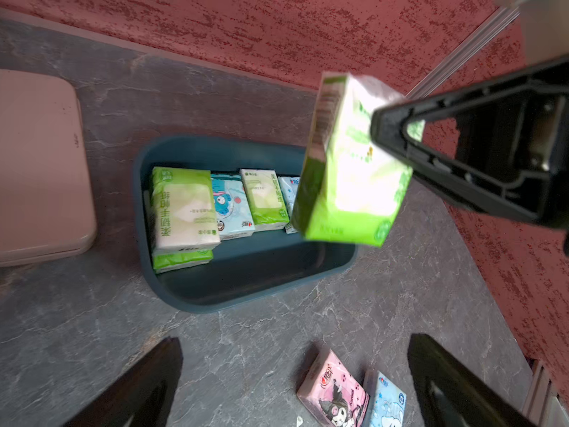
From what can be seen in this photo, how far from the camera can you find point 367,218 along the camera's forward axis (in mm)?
122

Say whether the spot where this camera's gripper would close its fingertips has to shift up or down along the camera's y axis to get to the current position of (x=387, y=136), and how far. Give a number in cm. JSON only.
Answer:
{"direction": "up", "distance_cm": 8.5}

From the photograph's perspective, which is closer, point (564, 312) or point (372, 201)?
point (372, 201)

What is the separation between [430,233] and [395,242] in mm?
143

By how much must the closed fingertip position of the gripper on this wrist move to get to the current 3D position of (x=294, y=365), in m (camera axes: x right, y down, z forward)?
(0.008, 0.112, 0.178)

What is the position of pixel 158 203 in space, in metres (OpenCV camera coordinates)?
(-0.109, -0.009, 0.214)

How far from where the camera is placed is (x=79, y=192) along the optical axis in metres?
0.213

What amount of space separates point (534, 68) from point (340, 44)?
0.480 metres

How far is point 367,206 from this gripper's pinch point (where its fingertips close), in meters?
0.070

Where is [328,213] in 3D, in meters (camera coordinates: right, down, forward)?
(0.021, 0.000, 0.114)

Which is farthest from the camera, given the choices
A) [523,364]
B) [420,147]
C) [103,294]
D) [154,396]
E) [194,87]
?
[523,364]

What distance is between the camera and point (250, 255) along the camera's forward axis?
0.296 meters

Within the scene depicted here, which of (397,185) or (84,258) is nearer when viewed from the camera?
(397,185)

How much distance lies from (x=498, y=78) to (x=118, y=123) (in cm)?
34.1

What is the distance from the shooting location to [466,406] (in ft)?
0.208

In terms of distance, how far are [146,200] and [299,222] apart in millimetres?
166

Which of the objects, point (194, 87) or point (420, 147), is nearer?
point (420, 147)

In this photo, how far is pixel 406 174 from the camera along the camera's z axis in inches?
4.84

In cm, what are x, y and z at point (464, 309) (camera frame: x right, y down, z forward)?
(38.2, 19.0, 49.2)

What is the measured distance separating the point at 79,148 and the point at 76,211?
59 millimetres

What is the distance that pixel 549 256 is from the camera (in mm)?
532

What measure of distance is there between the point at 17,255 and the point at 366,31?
599 millimetres

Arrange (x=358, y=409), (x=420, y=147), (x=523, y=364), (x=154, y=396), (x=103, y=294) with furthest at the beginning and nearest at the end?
(x=523, y=364) → (x=358, y=409) → (x=103, y=294) → (x=420, y=147) → (x=154, y=396)

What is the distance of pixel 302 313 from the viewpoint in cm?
30.3

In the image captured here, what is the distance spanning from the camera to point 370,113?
110 mm

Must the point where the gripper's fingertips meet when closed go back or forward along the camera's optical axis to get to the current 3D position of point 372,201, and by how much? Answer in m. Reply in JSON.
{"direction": "forward", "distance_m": 0.025}

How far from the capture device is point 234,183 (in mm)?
291
